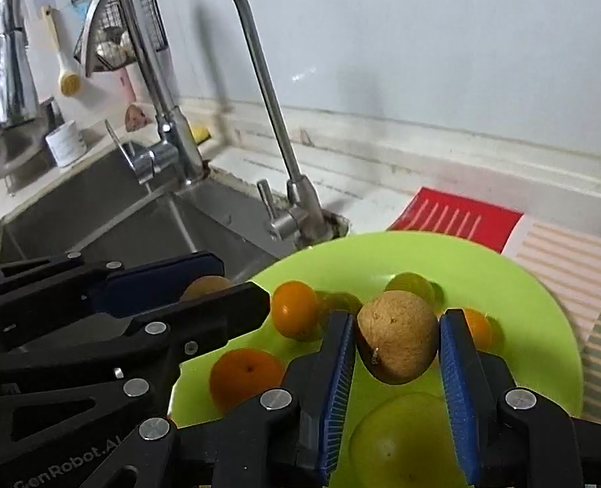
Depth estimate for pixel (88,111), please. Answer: It's 36.4 in away.
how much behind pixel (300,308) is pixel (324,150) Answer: 7.1 in behind.
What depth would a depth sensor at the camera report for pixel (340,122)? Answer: The depth is 15.6 in.
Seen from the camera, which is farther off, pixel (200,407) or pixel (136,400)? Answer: Farther: pixel (200,407)
